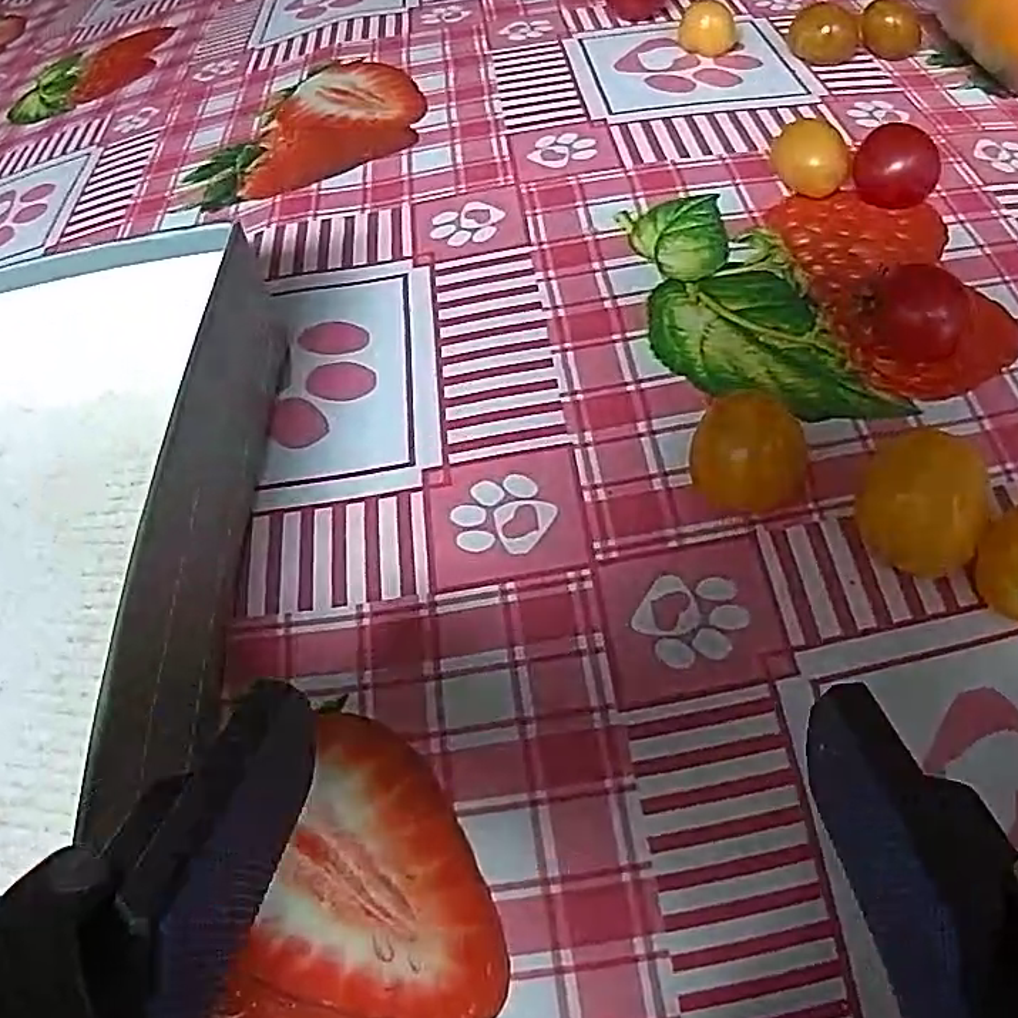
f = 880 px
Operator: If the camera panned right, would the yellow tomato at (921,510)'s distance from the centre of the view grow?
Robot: no
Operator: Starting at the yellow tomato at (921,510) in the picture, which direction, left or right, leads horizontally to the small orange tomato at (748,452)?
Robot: left
